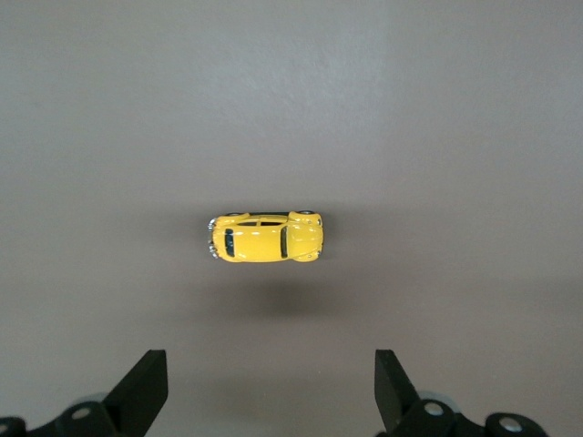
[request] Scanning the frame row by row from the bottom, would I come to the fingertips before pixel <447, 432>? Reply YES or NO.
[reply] NO.
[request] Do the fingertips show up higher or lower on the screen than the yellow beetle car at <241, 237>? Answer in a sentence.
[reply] In the image, the fingertips appear lower than the yellow beetle car at <241, 237>.
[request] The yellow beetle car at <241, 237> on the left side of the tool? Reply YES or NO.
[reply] YES
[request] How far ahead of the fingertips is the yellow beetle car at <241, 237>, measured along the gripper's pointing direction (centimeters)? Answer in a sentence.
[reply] In the gripper's forward direction, the gap from the tips to the yellow beetle car at <241, 237> measures 15.4 cm.
